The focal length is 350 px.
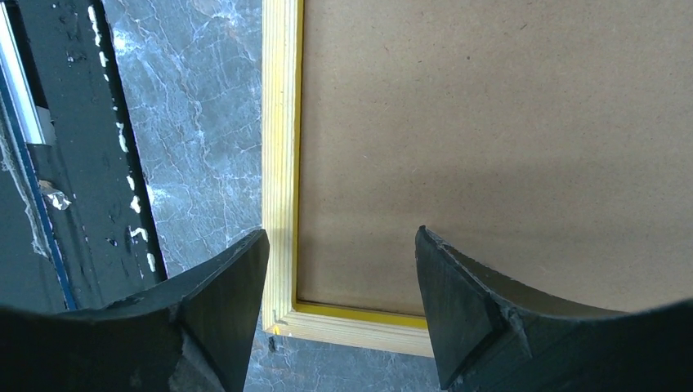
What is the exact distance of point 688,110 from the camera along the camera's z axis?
0.440ft

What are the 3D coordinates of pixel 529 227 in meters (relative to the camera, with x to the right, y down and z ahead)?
(0.081, 0.013, 0.154)

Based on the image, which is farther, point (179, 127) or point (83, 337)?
point (179, 127)

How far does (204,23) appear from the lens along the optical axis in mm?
162

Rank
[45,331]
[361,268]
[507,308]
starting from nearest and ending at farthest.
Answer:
[45,331] → [507,308] → [361,268]

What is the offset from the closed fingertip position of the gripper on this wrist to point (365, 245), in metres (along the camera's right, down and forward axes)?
(0.011, 0.006, 0.018)

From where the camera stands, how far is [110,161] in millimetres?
186

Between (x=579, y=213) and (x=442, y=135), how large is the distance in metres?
0.067

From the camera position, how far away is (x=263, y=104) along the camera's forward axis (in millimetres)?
150

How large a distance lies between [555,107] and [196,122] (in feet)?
0.529

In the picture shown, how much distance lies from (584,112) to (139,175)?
21.1 centimetres

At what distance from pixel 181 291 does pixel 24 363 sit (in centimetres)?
4.2

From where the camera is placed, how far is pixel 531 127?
144mm

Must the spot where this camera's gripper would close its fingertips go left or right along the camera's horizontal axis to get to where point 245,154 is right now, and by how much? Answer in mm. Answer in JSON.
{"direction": "left", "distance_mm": 47}

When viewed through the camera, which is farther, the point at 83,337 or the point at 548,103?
the point at 548,103

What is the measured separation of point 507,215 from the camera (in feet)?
0.505

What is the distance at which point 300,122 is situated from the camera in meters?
0.157

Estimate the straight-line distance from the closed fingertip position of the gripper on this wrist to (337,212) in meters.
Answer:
0.018

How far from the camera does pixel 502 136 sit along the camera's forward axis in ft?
0.480

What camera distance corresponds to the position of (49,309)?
212 mm

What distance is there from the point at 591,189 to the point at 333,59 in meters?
0.121

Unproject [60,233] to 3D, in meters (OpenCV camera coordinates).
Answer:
(-0.162, 0.021, 0.200)

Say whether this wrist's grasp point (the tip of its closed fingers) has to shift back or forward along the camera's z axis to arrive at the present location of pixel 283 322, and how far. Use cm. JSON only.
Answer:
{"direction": "forward", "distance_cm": 2.4}

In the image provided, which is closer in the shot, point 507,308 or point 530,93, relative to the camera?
point 507,308

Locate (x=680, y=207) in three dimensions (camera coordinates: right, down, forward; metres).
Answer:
(0.137, 0.004, 0.143)

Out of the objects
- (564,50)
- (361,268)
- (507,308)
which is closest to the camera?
(507,308)

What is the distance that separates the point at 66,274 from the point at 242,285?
0.165 meters
